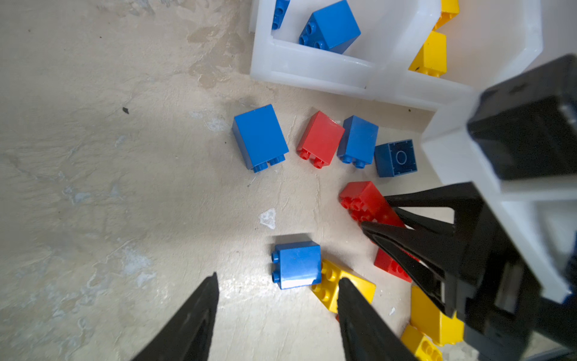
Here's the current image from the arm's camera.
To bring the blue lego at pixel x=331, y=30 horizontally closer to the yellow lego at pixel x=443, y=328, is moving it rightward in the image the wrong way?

no

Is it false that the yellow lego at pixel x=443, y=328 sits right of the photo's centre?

no

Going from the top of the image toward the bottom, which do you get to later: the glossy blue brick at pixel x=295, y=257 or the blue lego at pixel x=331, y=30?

the glossy blue brick

